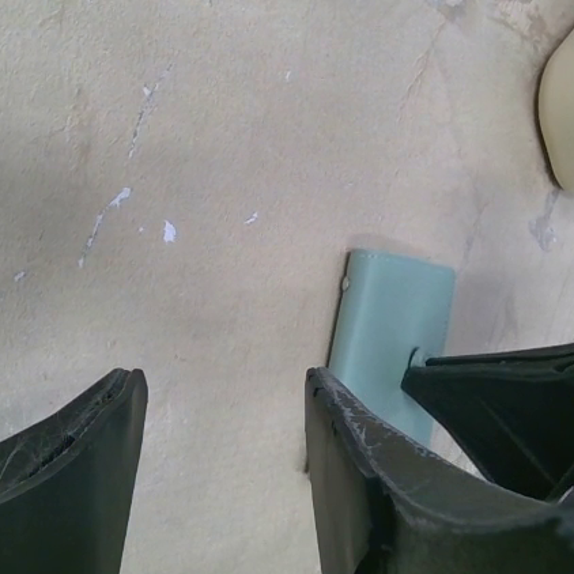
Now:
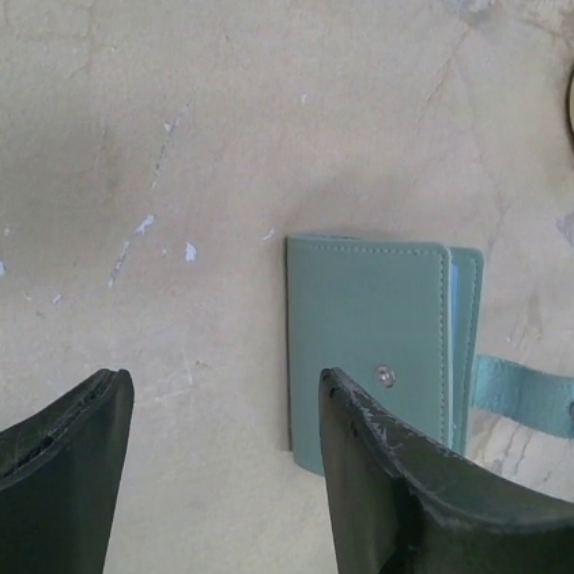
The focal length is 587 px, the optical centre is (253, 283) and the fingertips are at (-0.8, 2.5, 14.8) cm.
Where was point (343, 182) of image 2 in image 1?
[327, 168]
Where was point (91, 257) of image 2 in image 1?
[60, 231]
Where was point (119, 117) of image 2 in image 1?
[93, 75]
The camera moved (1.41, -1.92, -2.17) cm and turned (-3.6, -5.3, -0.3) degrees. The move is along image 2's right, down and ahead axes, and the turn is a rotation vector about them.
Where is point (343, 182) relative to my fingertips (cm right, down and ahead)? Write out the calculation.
Match in image 1: (327, 168)
Lens distortion: small
With the camera's turn undone = (327, 168) rotated by (3.6, 5.3, 0.3) degrees = (385, 127)
Shift in y = 127 − 182 = -55 px
Pixels from centre = 127 − 283 = -156 px
Depth = (focal length × move down − pixels from centre × move ahead) / shift = (587 × (-1.92) − (-156) × (-2.17)) / (-55) = (-1127.04 − 338.52) / (-55) = -1465.56 / (-55) = 26.6 cm
Right of the camera = (x − centre x) × depth / focal length = (343 − 253) × 26.6 / 587 = 4.1 cm
Down from the camera = (y − centre y) × depth / focal length = (182 − 283) × 26.6 / 587 = -4.6 cm
Offset = (right, down, depth) − fingertips = (4.1, -4.6, 26.6) − (-0.8, 2.5, 14.8) = (4.9, -7.1, 11.8) cm
Between the fingers? no
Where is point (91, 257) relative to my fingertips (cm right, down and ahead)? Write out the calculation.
Match in image 1: (60, 231)
Lens distortion: small
With the camera's turn undone = (60, 231) rotated by (3.6, 5.3, 0.3) degrees = (118, 195)
Shift in y = 195 − 257 = -62 px
Pixels from centre = 195 − 283 = -88 px
Depth = (focal length × move down − pixels from centre × move ahead) / shift = (587 × (-1.92) − (-88) × (-2.17)) / (-62) = (-1127.04 − 190.96) / (-62) = -1318 / (-62) = 21.3 cm
Right of the camera = (x − centre x) × depth / focal length = (91 − 253) × 21.3 / 587 = -5.9 cm
Down from the camera = (y − centre y) × depth / focal length = (257 − 283) × 21.3 / 587 = -0.9 cm
Offset = (right, down, depth) − fingertips = (-5.9, -0.9, 21.3) − (-0.8, 2.5, 14.8) = (-5.1, -3.4, 6.5) cm
Between the fingers? no
